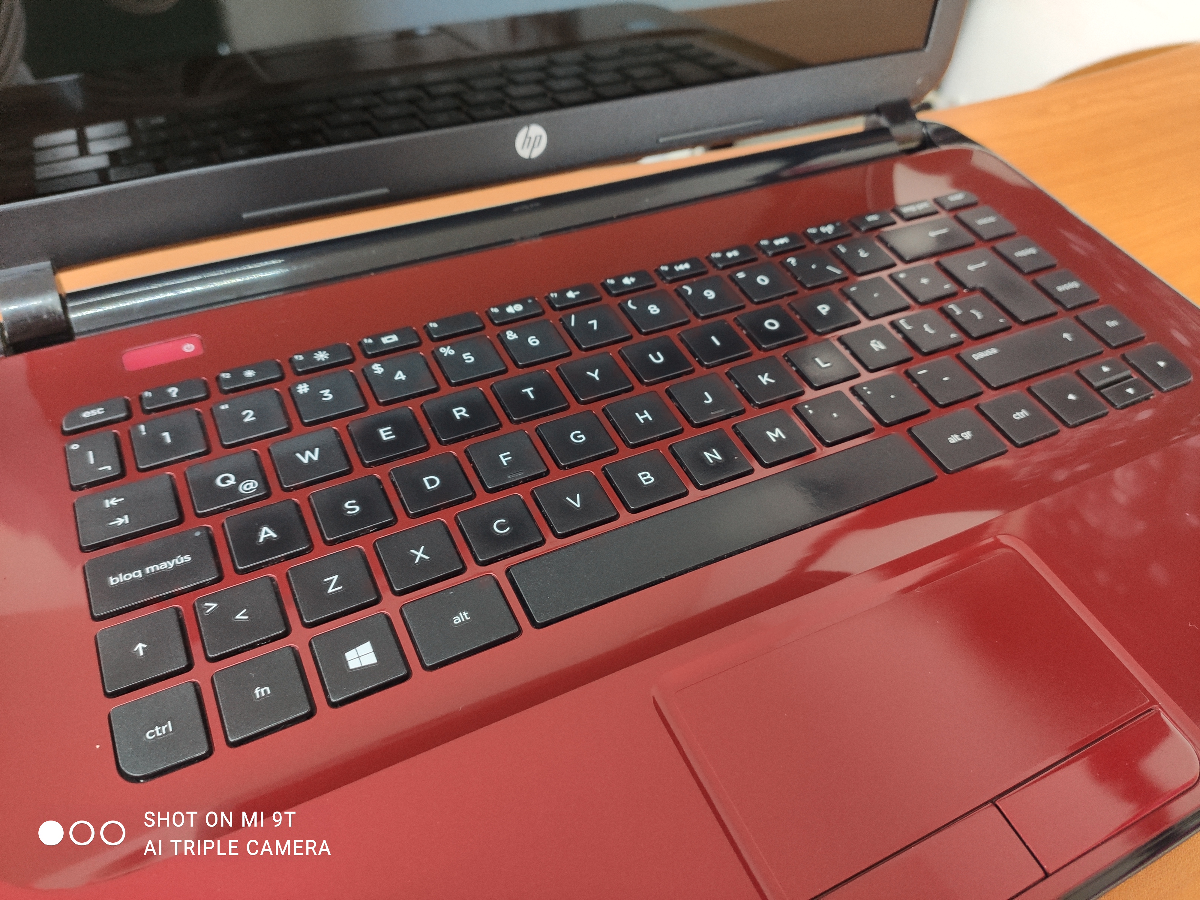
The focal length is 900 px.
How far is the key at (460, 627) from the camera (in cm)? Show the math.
Edge pixels: (412, 639), (507, 603)
True size ≈ 2.1 cm
Apparent size = sqrt((507 - 412)^2 + (639 - 603)^2) = 102 px
Depth = focal length * true size / apparent size = 900 * 2.1 / 102 = 18.5 cm
